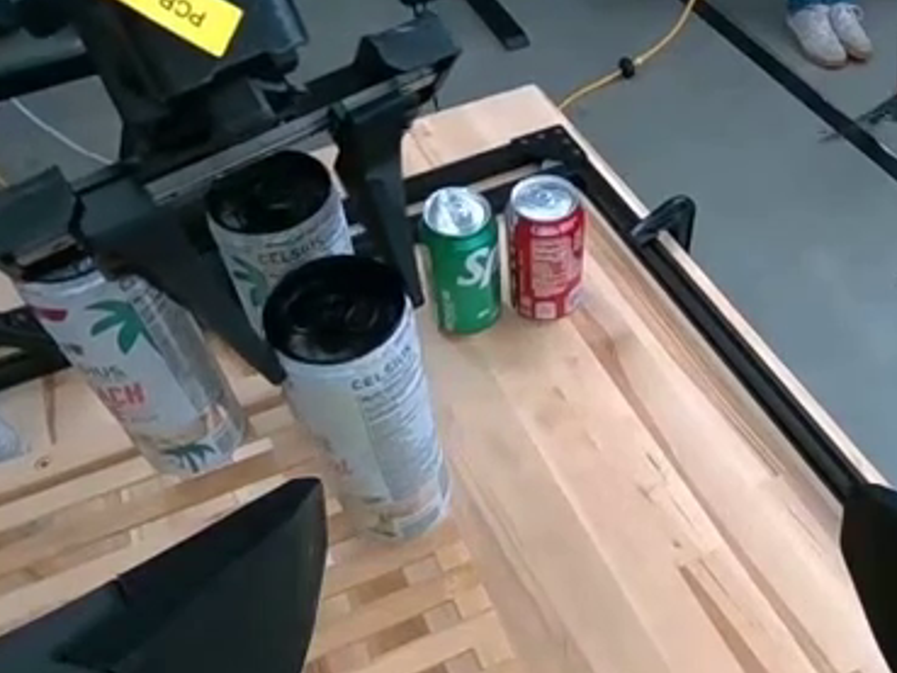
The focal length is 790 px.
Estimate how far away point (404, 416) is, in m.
0.329
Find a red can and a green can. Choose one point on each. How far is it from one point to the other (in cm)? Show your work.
Red can: at (545, 244), depth: about 63.7 cm
Green can: at (455, 256), depth: about 62.8 cm
Gap across the image: about 7.3 cm
Depth gap = 63.7 - 62.8 = 0.9 cm
Total distance = sqrt(gap across the image^2 + depth gap^2) = sqrt(7.3^2 + 0.9^2) = 7.4 cm
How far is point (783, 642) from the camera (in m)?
0.543
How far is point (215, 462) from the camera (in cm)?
43.2
